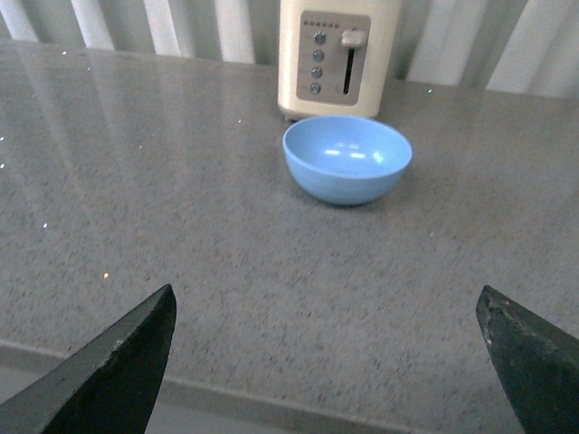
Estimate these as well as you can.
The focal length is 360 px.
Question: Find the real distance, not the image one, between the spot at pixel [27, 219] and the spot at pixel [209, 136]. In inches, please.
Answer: Around 9 in.

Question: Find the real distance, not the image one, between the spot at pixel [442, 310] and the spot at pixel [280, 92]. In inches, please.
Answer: Around 15 in.

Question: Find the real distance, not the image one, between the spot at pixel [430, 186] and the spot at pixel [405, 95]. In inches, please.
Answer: Around 12 in.

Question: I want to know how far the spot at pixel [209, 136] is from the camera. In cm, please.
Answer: Depth: 50 cm.

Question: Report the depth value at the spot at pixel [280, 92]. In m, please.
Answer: It's about 0.51 m away.

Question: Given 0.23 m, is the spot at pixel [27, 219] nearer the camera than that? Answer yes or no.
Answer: No

